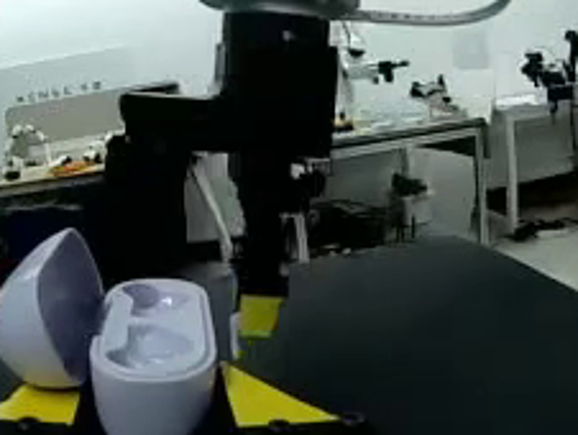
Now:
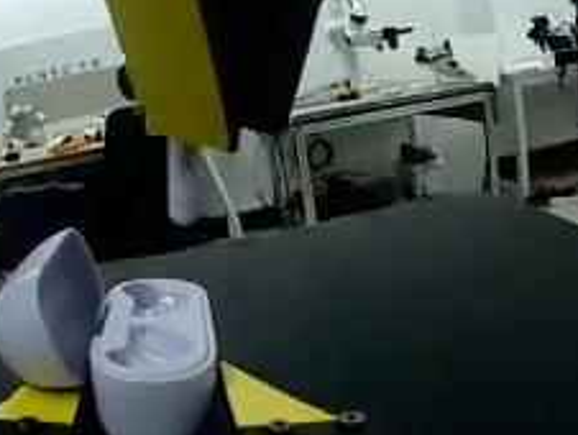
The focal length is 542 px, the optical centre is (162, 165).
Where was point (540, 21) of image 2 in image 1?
[534, 57]
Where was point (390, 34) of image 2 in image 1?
[386, 68]
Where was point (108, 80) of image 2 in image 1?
[110, 104]
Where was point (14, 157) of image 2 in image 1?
[14, 175]
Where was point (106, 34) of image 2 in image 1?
[108, 58]
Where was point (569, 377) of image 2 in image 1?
[509, 409]
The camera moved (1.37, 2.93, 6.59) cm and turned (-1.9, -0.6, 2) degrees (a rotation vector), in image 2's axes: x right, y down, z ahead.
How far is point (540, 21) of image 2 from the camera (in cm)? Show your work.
Match in image 1: (534, 57)
Lens distortion: too large to triangulate
Depth by eye ≈ 241.0 cm
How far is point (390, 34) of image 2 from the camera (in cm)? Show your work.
Match in image 1: (386, 68)
Lens distortion: too large to triangulate
Depth by eye ≈ 244.0 cm
